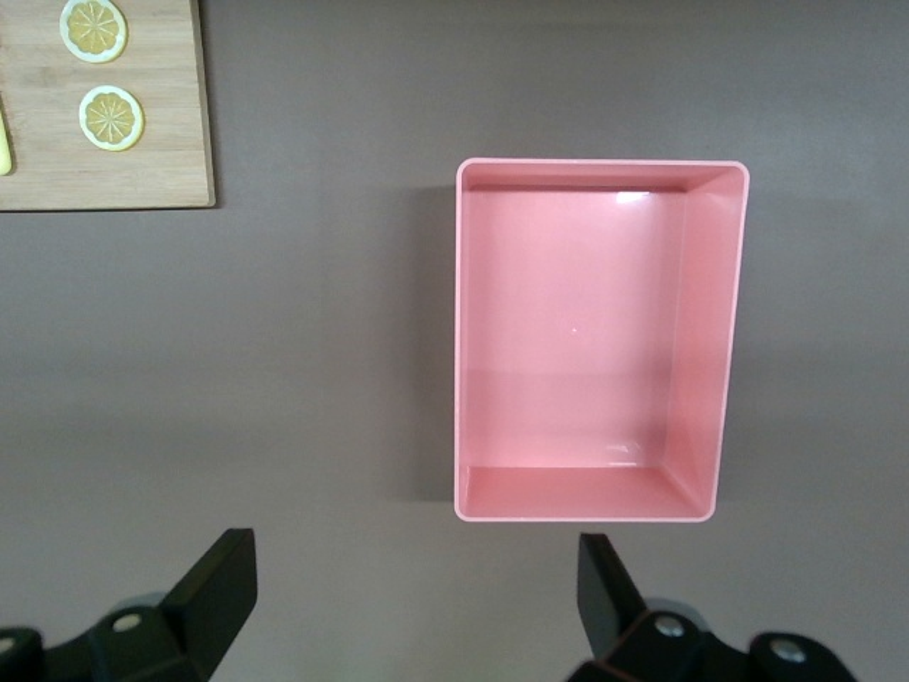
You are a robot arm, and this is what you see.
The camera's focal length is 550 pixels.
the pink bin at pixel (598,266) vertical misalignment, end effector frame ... up by 0.09 m
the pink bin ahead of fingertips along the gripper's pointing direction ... 0.41 m
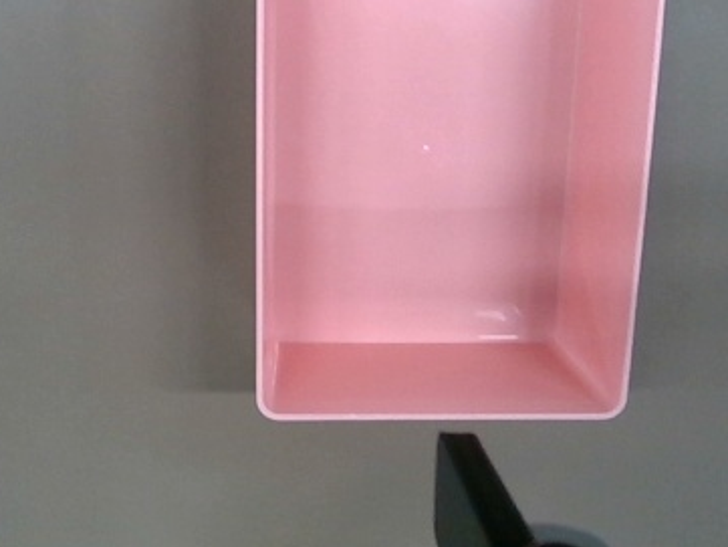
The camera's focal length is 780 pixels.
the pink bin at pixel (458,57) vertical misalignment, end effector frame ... up by 0.09 m
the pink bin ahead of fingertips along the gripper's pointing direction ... 0.41 m
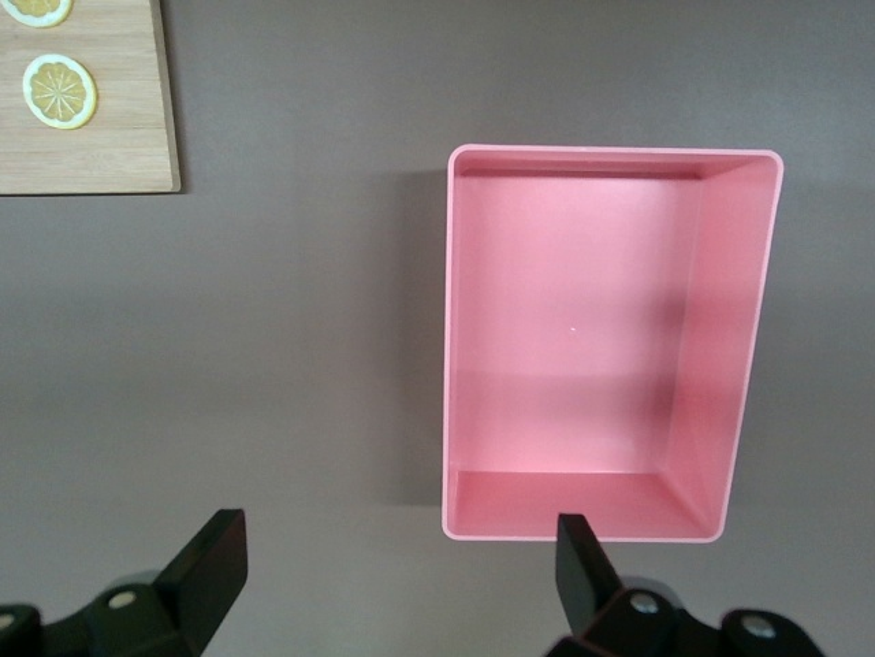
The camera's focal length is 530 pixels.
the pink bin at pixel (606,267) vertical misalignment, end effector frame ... up by 0.08 m
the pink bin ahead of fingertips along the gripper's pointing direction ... 0.34 m
